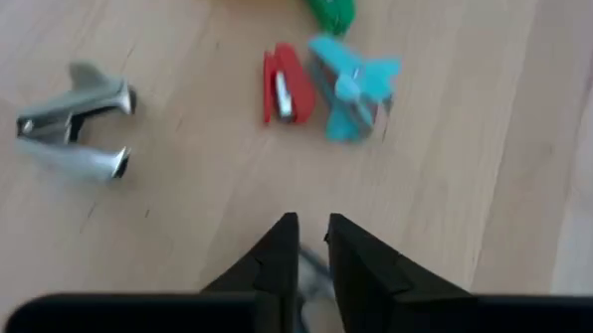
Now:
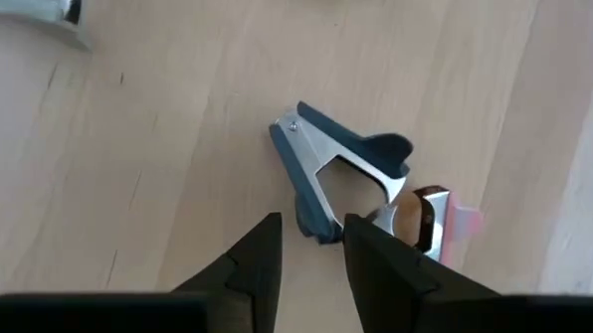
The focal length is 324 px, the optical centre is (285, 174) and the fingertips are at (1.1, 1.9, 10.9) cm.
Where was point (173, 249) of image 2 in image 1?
out of view
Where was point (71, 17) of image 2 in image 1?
[117, 175]
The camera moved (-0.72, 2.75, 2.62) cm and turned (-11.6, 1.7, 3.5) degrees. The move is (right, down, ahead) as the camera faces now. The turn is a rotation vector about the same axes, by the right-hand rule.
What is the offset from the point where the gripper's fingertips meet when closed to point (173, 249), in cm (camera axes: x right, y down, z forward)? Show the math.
In image 1: out of view, so can't triangulate
Depth ≈ 13.4 cm
Right of the camera = (x − centre x) × depth / focal length = (173 − 285) × 13.4 / 324 = -4.6 cm
Down from the camera = (y − centre y) × depth / focal length = (249 − 174) × 13.4 / 324 = 3.1 cm
From the fingertips = (right, down, depth) − fingertips = (-4.6, 3.1, 13.4) − (1.1, 1.9, 10.9) = (-5.7, 1.2, 2.5) cm
Between the fingers? no
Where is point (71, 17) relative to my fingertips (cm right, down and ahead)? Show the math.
In image 1: (117, 175)
Lens distortion: small
Corrected for the turn = (117, 175) rotated by (11.6, -1.7, -3.5) degrees = (100, 119)
Disparity in y = 119 − 17 = 102 px
Pixels from centre = 119 − 174 = -55 px
Depth = (focal length × move down − pixels from centre × move ahead) / disparity = (324 × 2.75 − (-55) × 2.62) / 102 = (891 − (-144.1)) / 102 = 1035.1 / 102 = 10.1 cm
Right of the camera = (x − centre x) × depth / focal length = (71 − 285) × 10.1 / 324 = -6.7 cm
Down from the camera = (y − centre y) × depth / focal length = (17 − 174) × 10.1 / 324 = -4.9 cm
From the fingertips = (right, down, depth) − fingertips = (-6.7, -4.9, 10.1) − (1.1, 1.9, 10.9) = (-7.8, -6.8, -0.8) cm
Between the fingers? no
